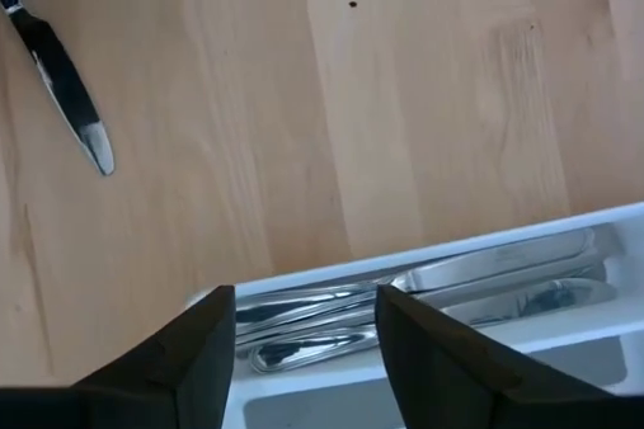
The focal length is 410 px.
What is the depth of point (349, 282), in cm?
22.7
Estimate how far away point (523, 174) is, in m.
0.25
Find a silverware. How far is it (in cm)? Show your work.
Position in the image: (53, 62)
Edges: (48, 91), (78, 74)
Size in the image = √((78 - 48)² + (91 - 74)²) = 34 px
Physical size ≈ 2.1 cm
Depth = focal length · physical size / size in the image = 410 · 2.1 / 34 = 25.3 cm
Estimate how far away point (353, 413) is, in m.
0.24
